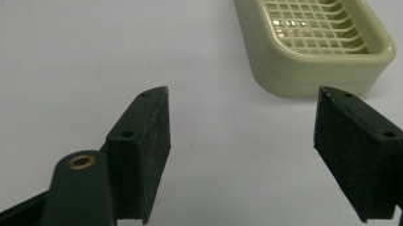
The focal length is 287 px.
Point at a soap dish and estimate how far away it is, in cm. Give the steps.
Location: (312, 21)
Edge pixels: (241, 24), (382, 24)
Size in pixels = 382 - 241 = 141 px
Actual size ≈ 9.5 cm
Distance from the camera = focal length · actual size / size in pixels = 287 · 9.5 / 141 = 19.3 cm
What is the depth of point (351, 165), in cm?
8.1
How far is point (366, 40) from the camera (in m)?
0.192
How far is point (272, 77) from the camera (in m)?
0.175
